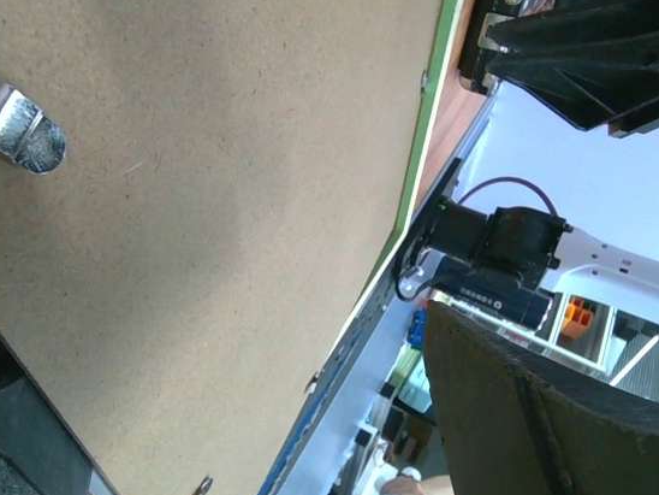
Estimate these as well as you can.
[request] Need depth of the black arm module at (491, 298) from the camera.
[reply] 0.986 metres.
[request] Need depth of pixel (587, 112) from the camera.
[reply] 0.342 metres.
[request] Need depth of pixel (520, 243) from the camera.
[reply] 0.598 metres.
[request] Need depth of pixel (536, 134) from the camera.
[reply] 0.874 metres.
[request] Need depth of pixel (570, 154) from the camera.
[reply] 0.868 metres.
[request] Need depth of pixel (576, 86) from the camera.
[reply] 0.324 metres.
[request] Is pixel (600, 312) located more distant from the camera compared to pixel (6, 445)? Reply YES or NO.
[reply] YES.
[request] Compute the norm of the vector from pixel (600, 312) to the black arm module at (491, 298).
[reply] Approximately 4.285 metres.
